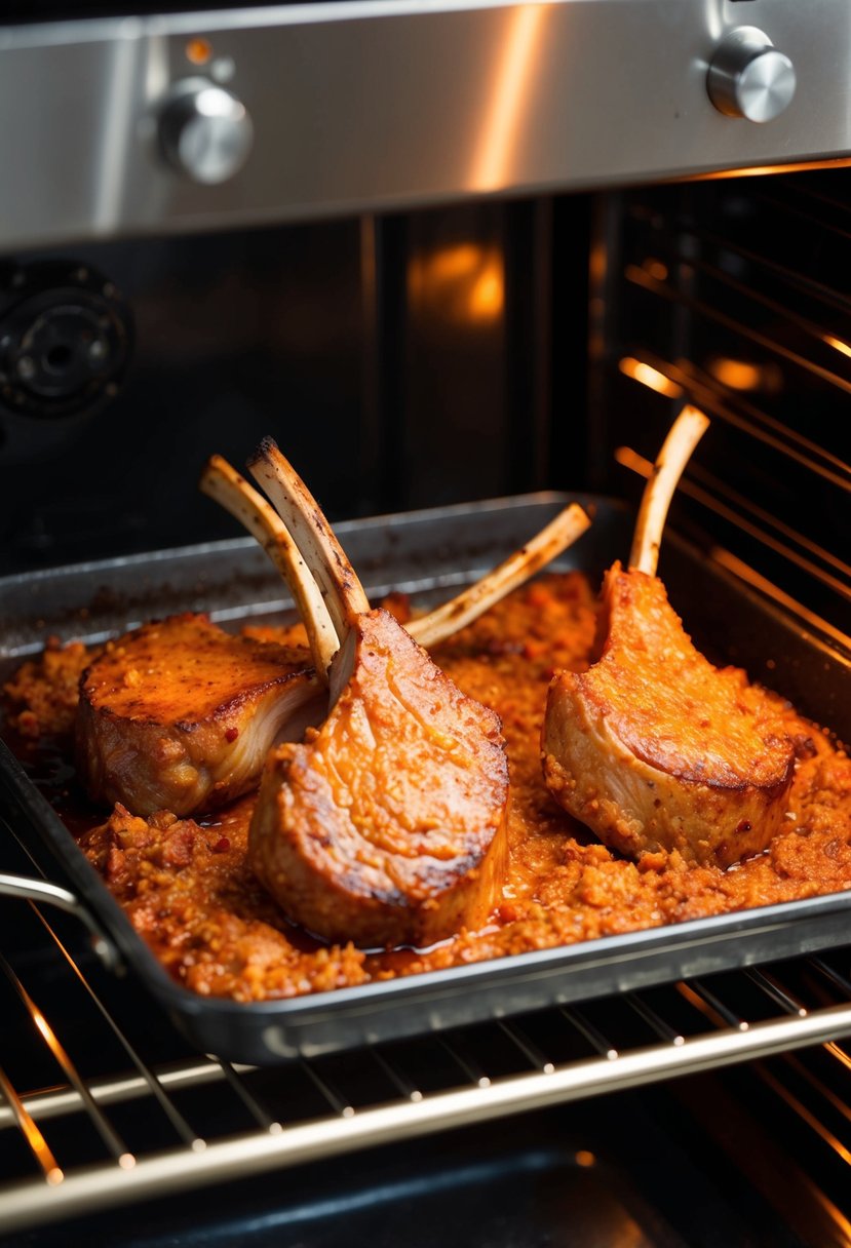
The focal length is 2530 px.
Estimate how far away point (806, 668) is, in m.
1.345
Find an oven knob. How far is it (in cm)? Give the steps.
Pixel: (204, 131)
Edges: (185, 80), (225, 181)
Size in pixels = √((225 - 185)² + (181 - 80)²) = 109 px
Real size ≈ 4.2 cm
Distance from the camera = focal length × real size / size in pixels = 2530 × 4.2 / 109 = 97.5 cm
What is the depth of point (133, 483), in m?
1.421
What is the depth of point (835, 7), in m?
1.077
